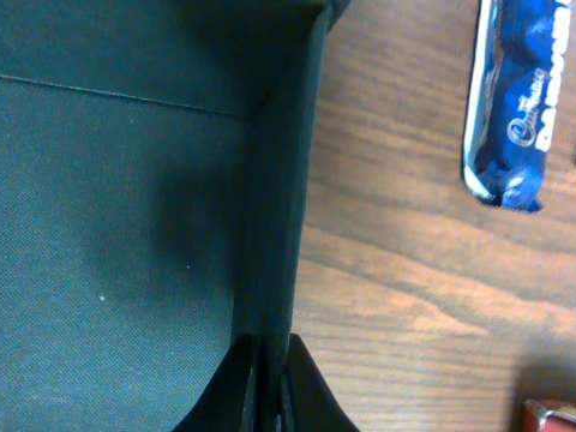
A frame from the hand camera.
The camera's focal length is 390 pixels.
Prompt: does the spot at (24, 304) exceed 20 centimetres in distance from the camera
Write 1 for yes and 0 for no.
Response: 0

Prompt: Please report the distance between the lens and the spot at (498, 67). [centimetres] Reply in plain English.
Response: The range from the camera to the spot at (498, 67) is 18.3 centimetres.

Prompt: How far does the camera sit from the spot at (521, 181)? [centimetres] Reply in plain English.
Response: The camera sees the spot at (521, 181) at a depth of 17.1 centimetres.

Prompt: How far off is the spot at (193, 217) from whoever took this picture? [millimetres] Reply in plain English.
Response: From where the picture was taken, the spot at (193, 217) is about 142 millimetres away.

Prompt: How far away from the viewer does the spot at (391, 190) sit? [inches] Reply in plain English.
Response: The camera sees the spot at (391, 190) at a depth of 6.9 inches.

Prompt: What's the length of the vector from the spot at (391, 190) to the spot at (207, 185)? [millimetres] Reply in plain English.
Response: A straight line from the spot at (391, 190) to the spot at (207, 185) would be 82 millimetres long.

